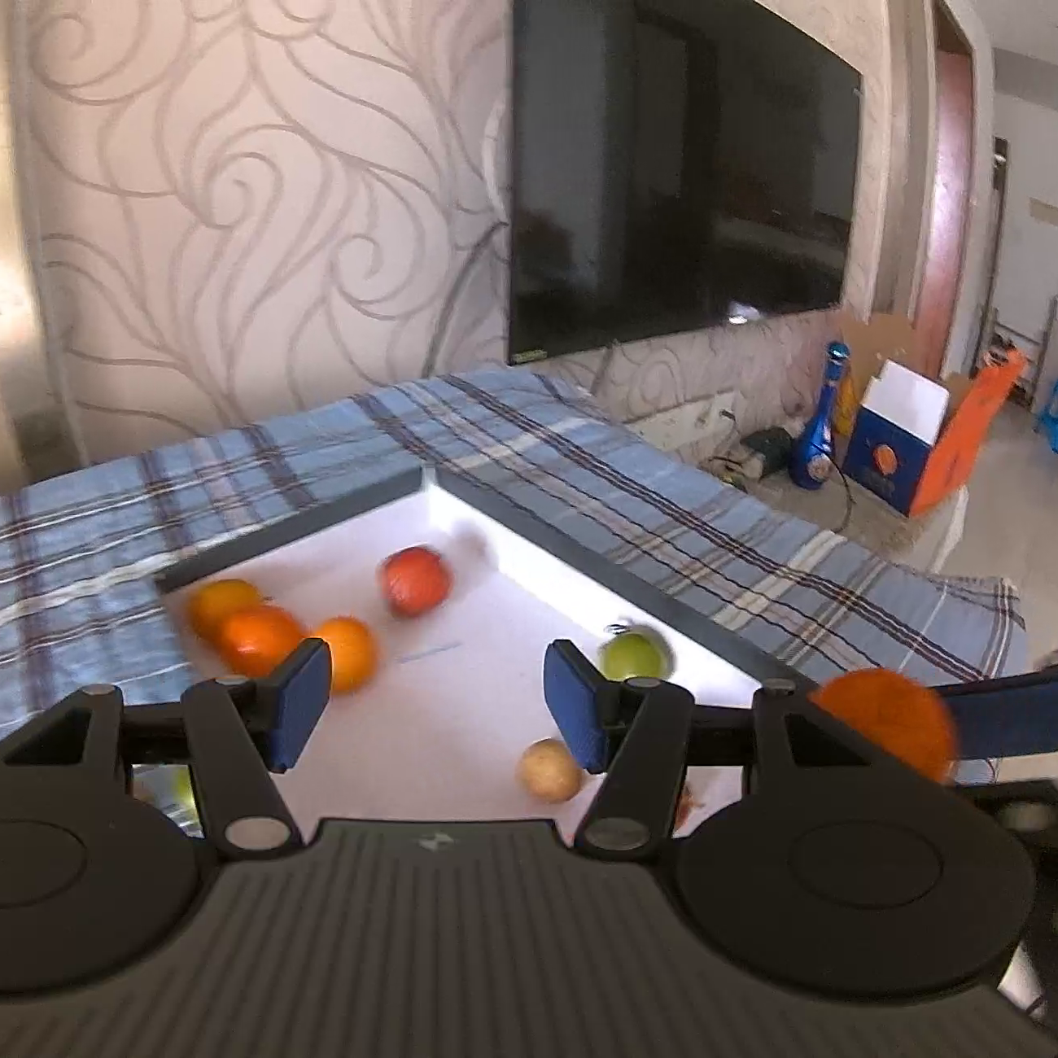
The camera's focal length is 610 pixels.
Query: If the screen darkens row by row starting at the top, which of the black TV or the green fruit at (x=636, y=654) goes dark first?
Result: the black TV
Query: Which would a vertical shutter slit moving right-to-left across the frame expose last, the blue bottle at (x=818, y=424) or the red fruit at (x=413, y=579)?
Result: the red fruit
Query: Pushing the blue bottle at (x=818, y=424) leftward: does that bring it nearer the image centre?
Result: yes
Query: Suppose a cable pulls the blue bottle at (x=818, y=424) and the small tan fruit at (x=549, y=769) toward the lens at the same speed. Does the small tan fruit at (x=549, y=769) arrive first?
Result: yes
Query: If the red fruit at (x=413, y=579) tows the black TV behind it, which way is the pair heading in the image, right or left?
Result: left
Query: Suppose a cable pulls the blue bottle at (x=818, y=424) and the small tan fruit at (x=549, y=769) toward the lens at the same speed. Does the blue bottle at (x=818, y=424) arrive first?
Result: no
